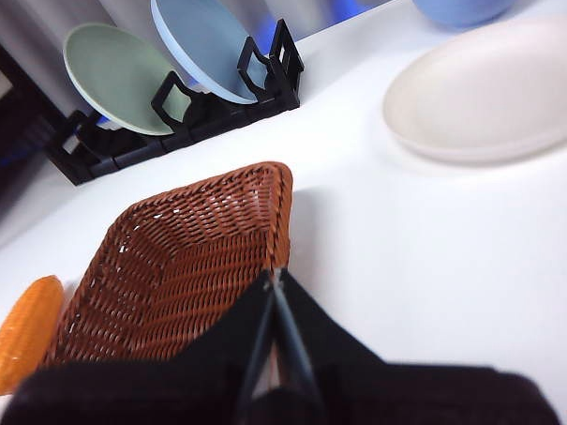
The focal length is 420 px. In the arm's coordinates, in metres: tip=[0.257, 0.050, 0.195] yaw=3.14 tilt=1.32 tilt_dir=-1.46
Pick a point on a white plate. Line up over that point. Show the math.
White plate: at (483, 91)
Spot straight below the gripper: below the picture
Offset right in the picture ~ 0.162 m
Offset up in the picture ~ 0.312 m
Picture right, in the arm's axes = (cos(yaw), sin(yaw)) = (cos(3.14), sin(3.14)) = (-1.000, 0.002)
Picture up, in the arm's axes = (-sin(yaw), cos(yaw)) = (-0.002, -1.000)
Move = offset right * picture right + offset up * picture up = 0.162 * (-1.000, 0.002) + 0.312 * (-0.002, -1.000) = (-0.163, -0.312) m
Goal = tip + move = (0.257, 0.050) + (-0.163, -0.312) = (0.094, -0.262) m
Distance to move = sqrt((-0.163)**2 + (-0.312)**2) = 0.352 m
Already lined up (within 0.02 m)? 0.352 >= 0.02, so no
